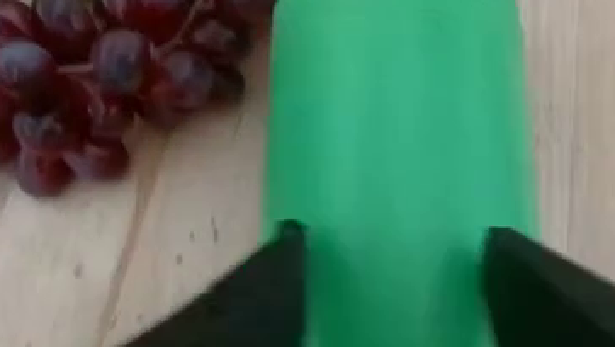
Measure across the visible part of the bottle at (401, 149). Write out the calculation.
True size ≈ 6.1 cm
Edges: (265, 149), (532, 149)
Size in pixels = 532 - 265 = 267 px
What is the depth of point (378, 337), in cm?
9.9
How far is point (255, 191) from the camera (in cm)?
18.7
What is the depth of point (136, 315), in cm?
17.1
